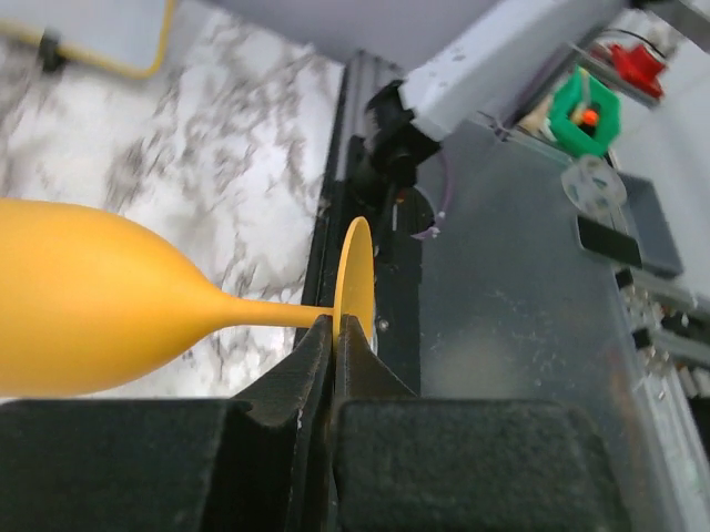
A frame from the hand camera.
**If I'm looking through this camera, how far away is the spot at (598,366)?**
Estimated at 61 centimeters.

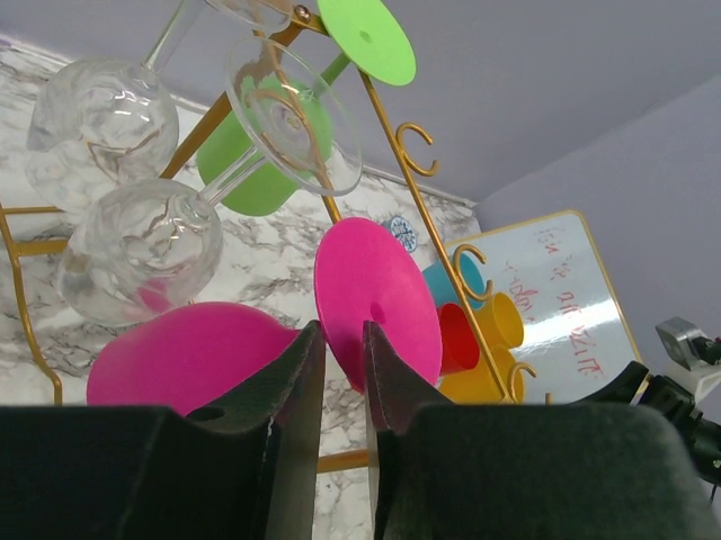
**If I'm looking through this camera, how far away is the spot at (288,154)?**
Estimated at 16 centimeters.

